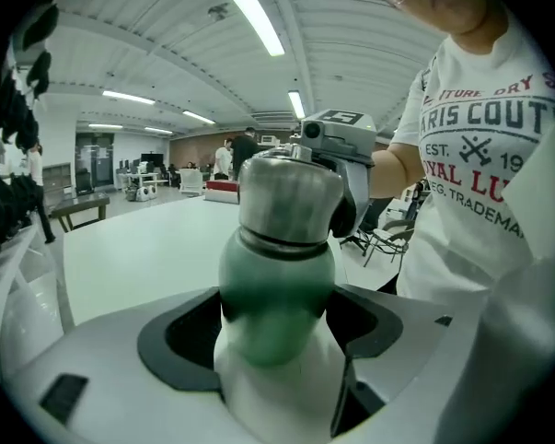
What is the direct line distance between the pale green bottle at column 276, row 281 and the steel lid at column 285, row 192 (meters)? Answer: 0.049 m
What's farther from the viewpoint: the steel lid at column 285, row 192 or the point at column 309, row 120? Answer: the point at column 309, row 120
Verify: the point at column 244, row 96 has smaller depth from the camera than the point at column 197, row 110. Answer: yes
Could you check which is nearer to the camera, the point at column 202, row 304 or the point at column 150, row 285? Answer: the point at column 202, row 304
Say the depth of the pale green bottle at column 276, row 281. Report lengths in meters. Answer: 0.075 m
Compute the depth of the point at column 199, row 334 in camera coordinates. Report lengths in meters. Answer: 0.068 m
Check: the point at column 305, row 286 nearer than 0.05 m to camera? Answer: no
